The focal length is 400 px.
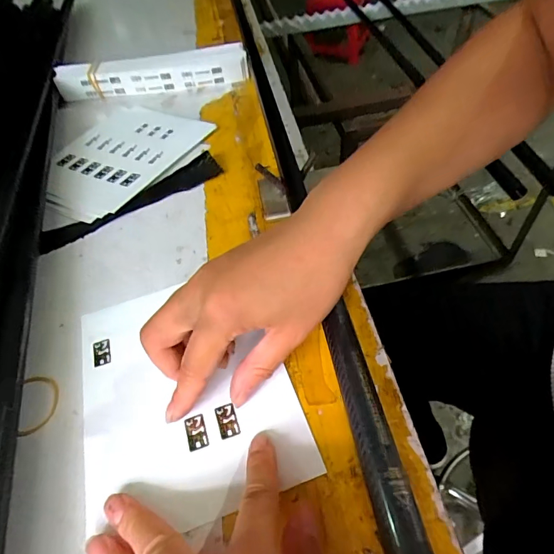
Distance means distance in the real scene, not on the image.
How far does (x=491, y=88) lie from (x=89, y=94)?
47.8cm

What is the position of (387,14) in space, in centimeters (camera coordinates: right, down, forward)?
(28.6, -67.7, 104.5)

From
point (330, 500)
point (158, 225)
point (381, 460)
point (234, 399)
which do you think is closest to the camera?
point (381, 460)

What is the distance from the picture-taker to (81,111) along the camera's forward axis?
525 mm

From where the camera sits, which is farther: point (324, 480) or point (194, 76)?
point (194, 76)

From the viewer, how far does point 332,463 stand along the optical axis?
0.733ft

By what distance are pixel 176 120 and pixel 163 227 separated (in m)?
0.175

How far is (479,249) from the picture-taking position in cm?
115.2

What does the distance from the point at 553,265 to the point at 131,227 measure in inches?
48.60

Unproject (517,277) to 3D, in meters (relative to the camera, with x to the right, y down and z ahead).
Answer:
(0.672, 0.003, 1.127)

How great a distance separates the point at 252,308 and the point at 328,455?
95 mm

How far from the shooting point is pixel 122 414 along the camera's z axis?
9.98 inches

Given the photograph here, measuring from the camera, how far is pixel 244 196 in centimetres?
37.3

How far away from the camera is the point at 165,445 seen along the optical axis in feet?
0.777

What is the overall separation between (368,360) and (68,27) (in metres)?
0.894

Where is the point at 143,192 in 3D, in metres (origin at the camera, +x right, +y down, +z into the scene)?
(-0.127, -0.080, 0.384)

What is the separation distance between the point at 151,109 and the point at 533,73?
402 millimetres

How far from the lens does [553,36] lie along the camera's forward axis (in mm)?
245

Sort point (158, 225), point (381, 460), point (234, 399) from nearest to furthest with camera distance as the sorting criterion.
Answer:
point (381, 460) → point (234, 399) → point (158, 225)

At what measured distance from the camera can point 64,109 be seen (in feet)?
1.689

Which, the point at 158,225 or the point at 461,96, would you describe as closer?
the point at 461,96

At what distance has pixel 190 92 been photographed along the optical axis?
20.38 inches

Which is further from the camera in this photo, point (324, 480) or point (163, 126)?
point (163, 126)
